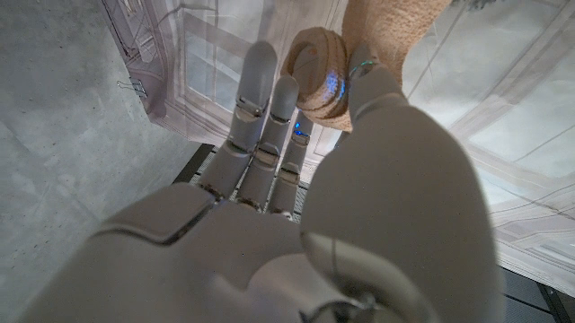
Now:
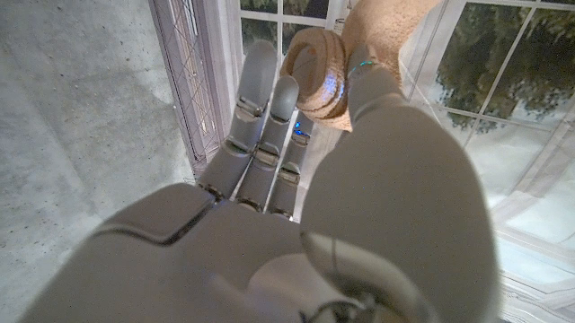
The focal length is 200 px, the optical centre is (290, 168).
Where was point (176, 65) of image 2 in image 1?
out of view
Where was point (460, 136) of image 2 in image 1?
[447, 15]
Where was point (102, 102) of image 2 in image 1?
out of view
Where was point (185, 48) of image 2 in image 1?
out of view
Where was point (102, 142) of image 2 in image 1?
out of view
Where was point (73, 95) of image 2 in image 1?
out of view
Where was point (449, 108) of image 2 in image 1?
out of view
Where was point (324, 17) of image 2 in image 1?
out of view
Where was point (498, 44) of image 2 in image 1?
out of view
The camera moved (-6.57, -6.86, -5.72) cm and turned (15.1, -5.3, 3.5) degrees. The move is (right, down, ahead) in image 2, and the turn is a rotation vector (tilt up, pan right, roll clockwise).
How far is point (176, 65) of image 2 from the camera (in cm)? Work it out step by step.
Same point in image 1: out of view, so can't triangulate
Estimated depth ≈ 46.6 cm
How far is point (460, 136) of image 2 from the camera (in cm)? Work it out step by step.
Same point in image 1: (447, 15)
Lens distortion: small, but non-square pixels can throw off triangulation
Estimated depth ≈ 31.6 cm
